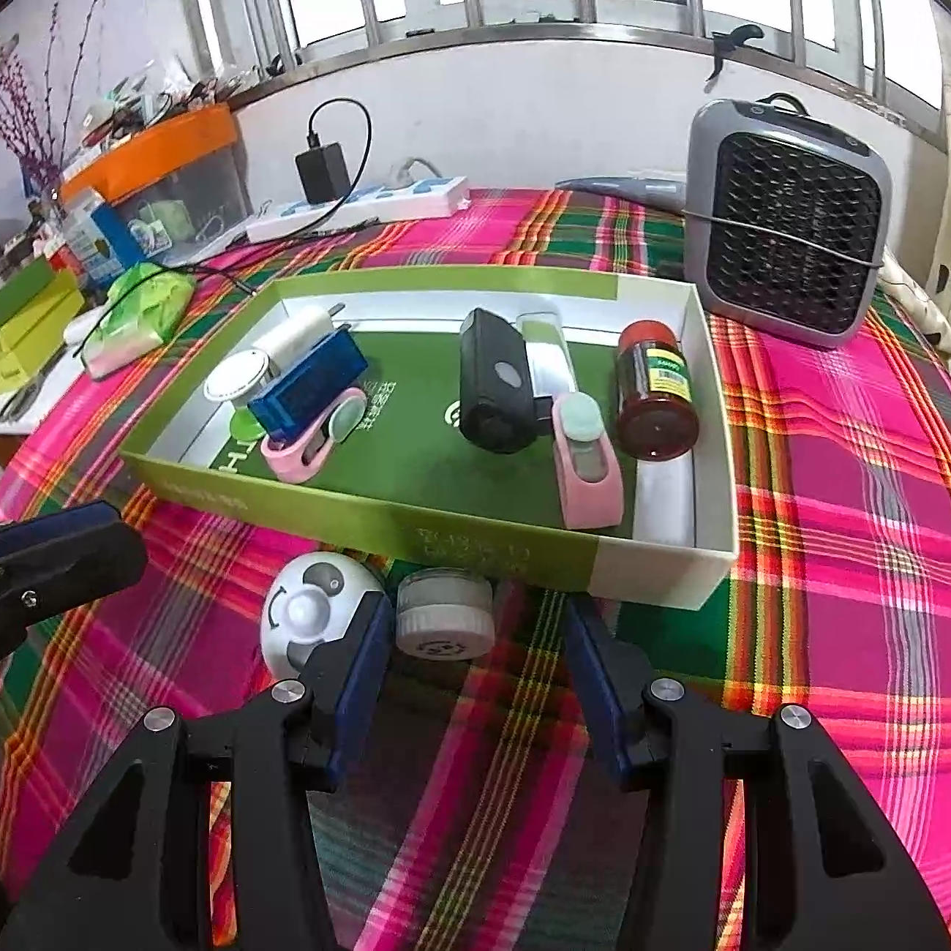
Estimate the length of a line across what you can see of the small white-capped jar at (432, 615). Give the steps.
Physical size: about 2.5 cm
Edge pixels: (396, 615), (492, 615)
Size in pixels = 492 - 396 = 96 px
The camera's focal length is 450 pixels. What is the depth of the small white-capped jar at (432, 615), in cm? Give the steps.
Depth = focal length * physical size / size in pixels = 450 * 2.5 / 96 = 11.7 cm
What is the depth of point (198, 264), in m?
0.431
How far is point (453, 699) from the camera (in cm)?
12.0
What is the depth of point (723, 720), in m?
0.068
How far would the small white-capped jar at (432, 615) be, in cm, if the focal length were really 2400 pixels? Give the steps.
Depth = focal length * physical size / size in pixels = 2400 * 2.5 / 96 = 62.5 cm
